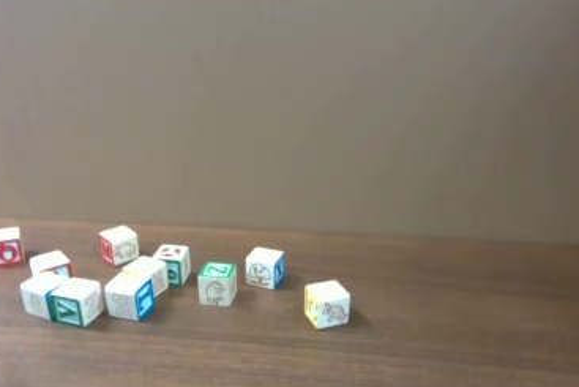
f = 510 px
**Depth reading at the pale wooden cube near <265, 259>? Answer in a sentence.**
The pale wooden cube near <265, 259> appears at a camera distance of 50.3 cm.

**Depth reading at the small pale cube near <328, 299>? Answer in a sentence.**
The small pale cube near <328, 299> appears at a camera distance of 44.2 cm.

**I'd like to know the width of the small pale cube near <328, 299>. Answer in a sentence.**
In reality, the small pale cube near <328, 299> is 3.9 cm wide.

